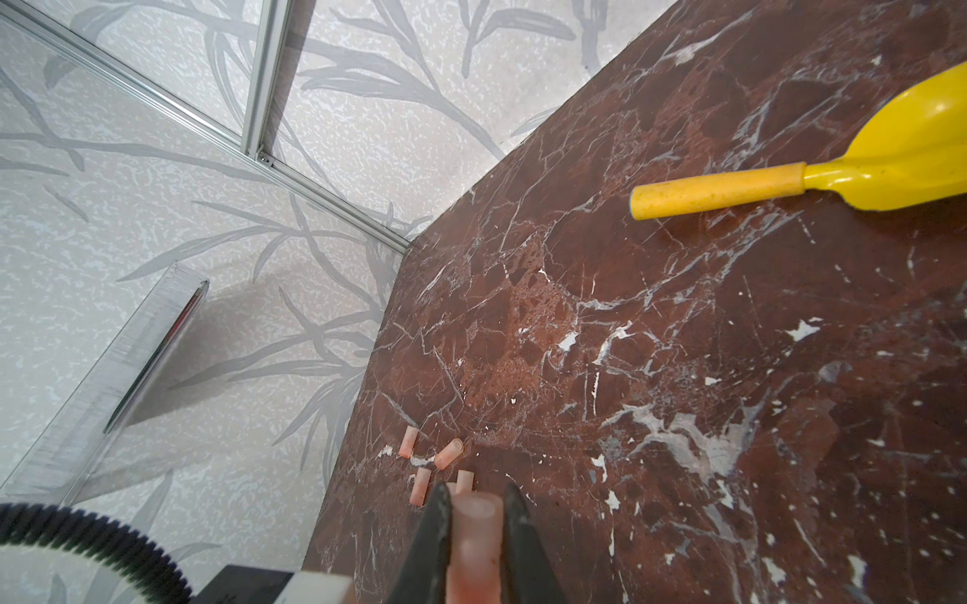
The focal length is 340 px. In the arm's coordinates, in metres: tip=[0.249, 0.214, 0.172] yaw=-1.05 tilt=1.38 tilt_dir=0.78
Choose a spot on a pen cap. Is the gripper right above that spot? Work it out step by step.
Pen cap: pixel (474, 528)
Where the gripper would land: (730, 568)
Error right in the image ≈ 0.015 m (measured in the arm's xy plane; from this camera angle, the point appears left of the landing spot)
Error up in the image ≈ -0.011 m (measured in the arm's xy plane; from this camera angle, the point appears above the landing spot)
Image right, in the arm's axes = (cos(yaw), sin(yaw)) = (cos(-1.05), sin(-1.05)) = (0.498, -0.867)
Image up, in the arm's axes = (-sin(yaw), cos(yaw)) = (0.867, 0.498)
Move = error right · image right + error up · image up = 0.015 · (0.498, -0.867) + (-0.011) · (0.867, 0.498) = (-0.002, -0.018) m
Goal = tip + move = (0.249, 0.214) + (-0.002, -0.018) = (0.247, 0.196) m
Distance to move = √((-0.002)² + (-0.018)²) = 0.018 m
Lined up (within 0.02 m)? 0.018 < 0.02, so yes
